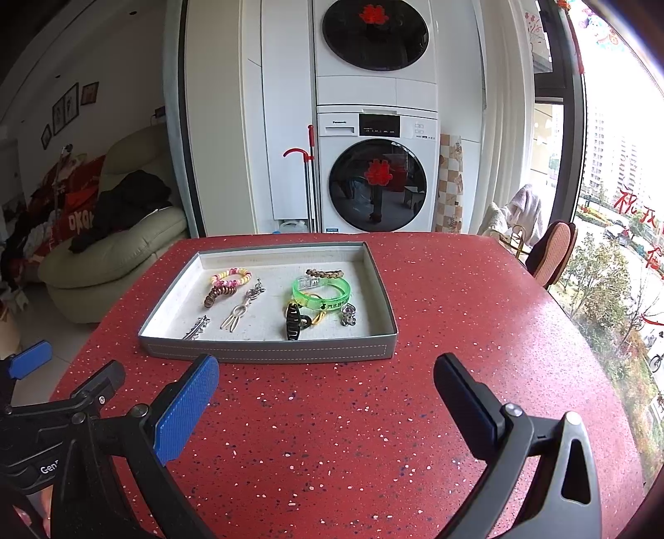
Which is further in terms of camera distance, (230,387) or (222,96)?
(222,96)

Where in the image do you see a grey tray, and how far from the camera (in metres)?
(266, 349), 0.239 metres

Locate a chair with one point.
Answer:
[554, 253]

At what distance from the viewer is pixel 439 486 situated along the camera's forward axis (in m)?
0.137

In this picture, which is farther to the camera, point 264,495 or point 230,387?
point 230,387

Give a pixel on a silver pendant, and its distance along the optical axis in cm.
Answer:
[243,307], 32.1 cm

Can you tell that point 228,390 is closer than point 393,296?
Yes

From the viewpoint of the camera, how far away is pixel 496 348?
248mm

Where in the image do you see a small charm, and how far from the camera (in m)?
(349, 315), 0.300 m

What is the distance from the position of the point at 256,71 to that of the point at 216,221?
75.2 centimetres

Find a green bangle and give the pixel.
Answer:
(322, 290)

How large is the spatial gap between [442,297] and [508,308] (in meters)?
0.109

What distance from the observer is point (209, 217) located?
1055 millimetres

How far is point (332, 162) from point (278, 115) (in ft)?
1.220

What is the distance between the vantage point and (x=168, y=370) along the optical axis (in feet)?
0.792

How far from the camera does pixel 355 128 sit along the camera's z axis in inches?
40.94

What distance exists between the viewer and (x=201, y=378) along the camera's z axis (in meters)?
0.090

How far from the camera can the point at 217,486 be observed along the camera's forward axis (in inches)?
5.60

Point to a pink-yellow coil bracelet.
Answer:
(231, 275)

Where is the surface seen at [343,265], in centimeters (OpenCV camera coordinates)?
(3.0, -2.8, 41.1)

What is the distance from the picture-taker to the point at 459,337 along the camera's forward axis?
27.1cm

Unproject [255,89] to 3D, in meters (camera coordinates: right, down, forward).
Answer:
(-0.319, -0.882, 0.886)

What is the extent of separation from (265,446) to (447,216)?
4.673 ft
